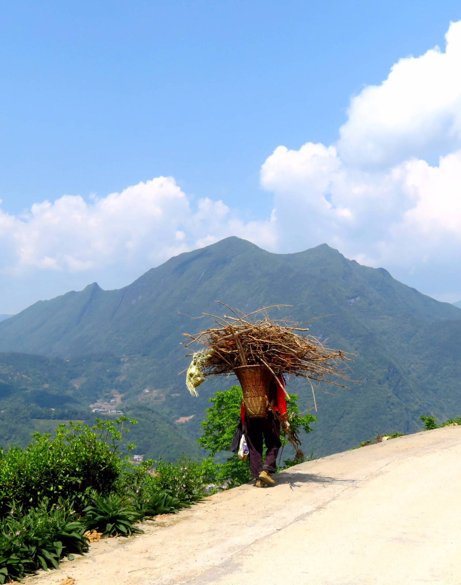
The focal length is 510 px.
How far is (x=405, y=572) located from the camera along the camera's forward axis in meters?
3.85

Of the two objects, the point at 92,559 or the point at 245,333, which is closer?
the point at 92,559

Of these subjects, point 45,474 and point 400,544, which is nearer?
point 400,544

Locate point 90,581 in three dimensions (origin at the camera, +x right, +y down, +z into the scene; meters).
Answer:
(-1.08, 2.24, 3.92)

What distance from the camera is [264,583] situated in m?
3.70

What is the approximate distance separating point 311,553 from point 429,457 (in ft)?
16.2

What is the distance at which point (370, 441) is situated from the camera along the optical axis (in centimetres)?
1415

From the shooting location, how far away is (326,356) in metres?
7.10

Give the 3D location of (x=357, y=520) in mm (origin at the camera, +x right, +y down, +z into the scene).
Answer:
(1306, 2333, 5188)

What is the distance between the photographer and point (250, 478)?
13.9 meters

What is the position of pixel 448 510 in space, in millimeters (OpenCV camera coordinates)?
(2349, 2341, 5441)

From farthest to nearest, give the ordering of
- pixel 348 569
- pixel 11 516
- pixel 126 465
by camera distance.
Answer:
pixel 126 465, pixel 11 516, pixel 348 569

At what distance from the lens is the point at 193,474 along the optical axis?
6.68m

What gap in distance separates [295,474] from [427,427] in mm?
8224

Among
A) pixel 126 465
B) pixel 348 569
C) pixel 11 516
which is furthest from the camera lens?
pixel 126 465

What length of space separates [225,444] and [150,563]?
1197 cm

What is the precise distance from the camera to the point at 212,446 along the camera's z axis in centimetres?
1702

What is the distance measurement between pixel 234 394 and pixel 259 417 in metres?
9.65

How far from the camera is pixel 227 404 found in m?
16.7

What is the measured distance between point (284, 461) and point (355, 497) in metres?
6.78

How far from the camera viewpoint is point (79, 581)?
3.93m

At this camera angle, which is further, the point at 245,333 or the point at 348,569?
the point at 245,333

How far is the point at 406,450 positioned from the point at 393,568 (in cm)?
571
